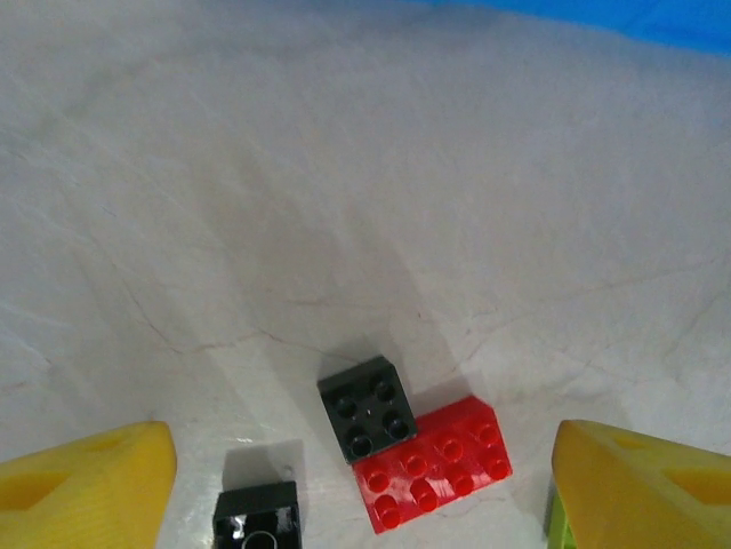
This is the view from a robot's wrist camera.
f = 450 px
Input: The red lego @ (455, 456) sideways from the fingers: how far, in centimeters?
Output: Best guess: 3.8 cm to the right.
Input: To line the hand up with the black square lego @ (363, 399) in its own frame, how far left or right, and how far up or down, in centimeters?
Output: Move 0.1 cm to the right and 4.9 cm down.
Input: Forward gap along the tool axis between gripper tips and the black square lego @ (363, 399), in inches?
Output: It's 2.7 in.
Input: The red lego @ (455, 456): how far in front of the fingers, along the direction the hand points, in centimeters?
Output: Roughly 6.3 cm ahead of the tips.
